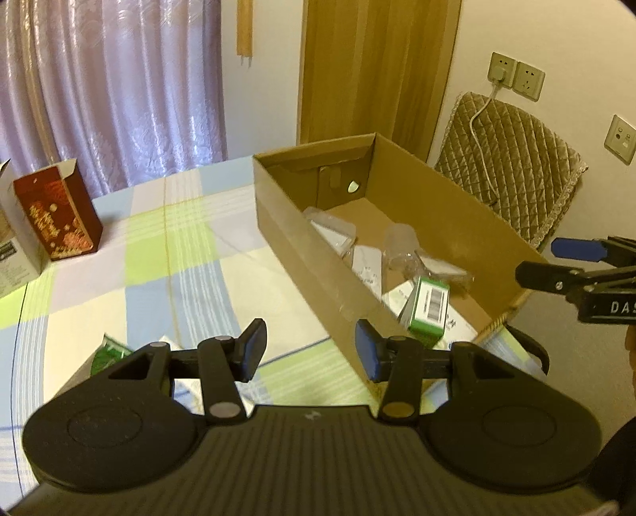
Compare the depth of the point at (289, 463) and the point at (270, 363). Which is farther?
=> the point at (270, 363)
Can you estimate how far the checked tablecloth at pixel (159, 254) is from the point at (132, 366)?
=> approx. 37.0 centimetres
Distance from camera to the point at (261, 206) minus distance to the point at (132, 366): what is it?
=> approx. 32.0 centimetres
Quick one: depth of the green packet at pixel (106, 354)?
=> approx. 26.5 centimetres
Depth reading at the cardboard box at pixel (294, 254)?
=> approx. 34.0 centimetres
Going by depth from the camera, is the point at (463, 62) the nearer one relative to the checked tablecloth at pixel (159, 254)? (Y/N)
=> N
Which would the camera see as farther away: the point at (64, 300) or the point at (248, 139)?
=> the point at (248, 139)
